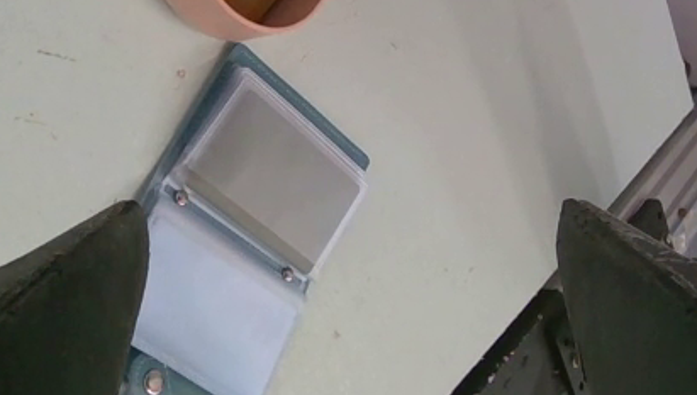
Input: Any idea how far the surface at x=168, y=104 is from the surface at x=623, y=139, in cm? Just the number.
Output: 43.3
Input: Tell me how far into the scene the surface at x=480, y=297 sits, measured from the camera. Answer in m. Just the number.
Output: 0.486
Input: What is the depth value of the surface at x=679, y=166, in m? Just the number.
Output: 0.686
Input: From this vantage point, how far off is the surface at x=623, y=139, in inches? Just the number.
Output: 24.5
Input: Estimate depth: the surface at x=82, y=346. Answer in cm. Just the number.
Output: 11.6
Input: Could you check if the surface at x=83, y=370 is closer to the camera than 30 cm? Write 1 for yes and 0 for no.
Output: 1
